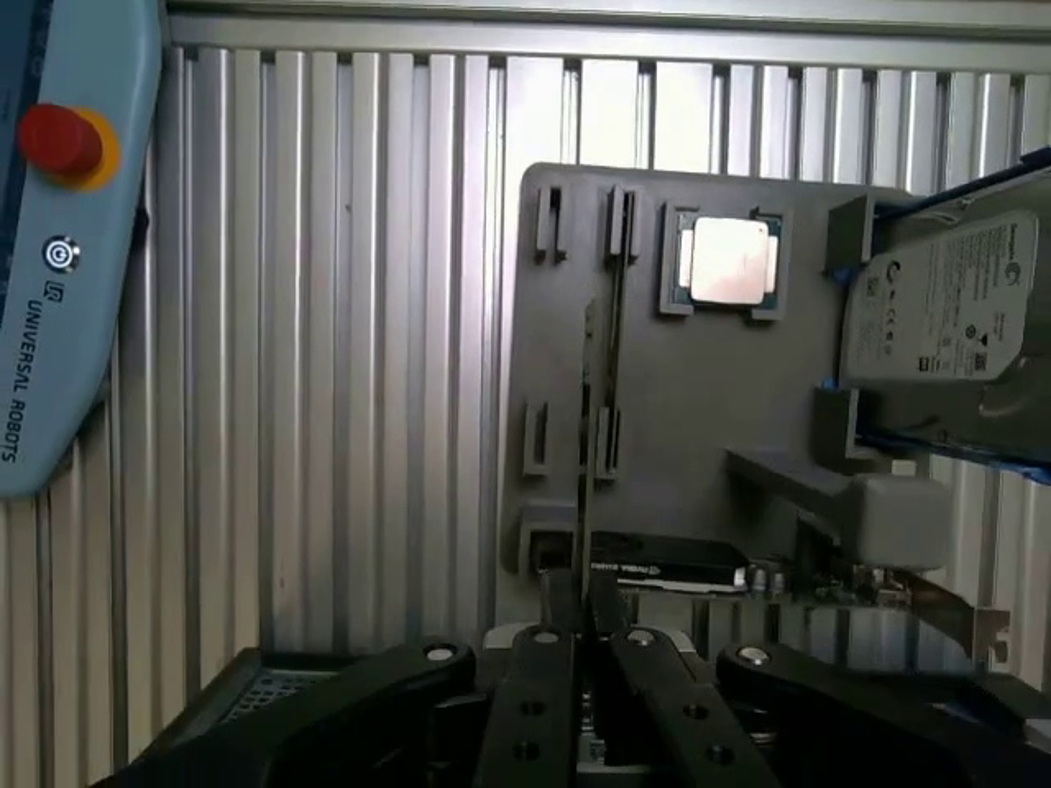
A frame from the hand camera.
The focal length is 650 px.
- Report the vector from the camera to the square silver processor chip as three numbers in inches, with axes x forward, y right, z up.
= [12.6, 4.0, 2.9]
